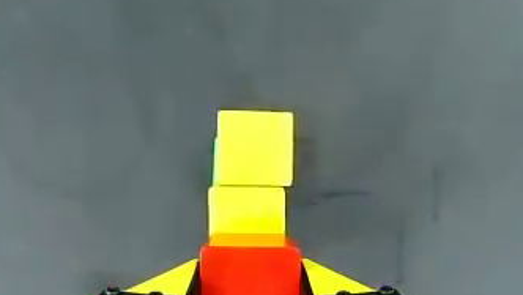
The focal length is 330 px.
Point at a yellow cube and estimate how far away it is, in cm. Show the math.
Location: (254, 147)
Opposite edges: (215, 147), (294, 149)
Apparent span = √((294 - 215)² + (149 - 147)²) = 79 px
True span ≈ 3.1 cm
Distance from the camera = focal length · true span / apparent span = 330 · 3.1 / 79 = 12.9 cm
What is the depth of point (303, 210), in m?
0.214
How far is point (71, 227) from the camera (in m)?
0.201
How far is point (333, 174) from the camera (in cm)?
21.8
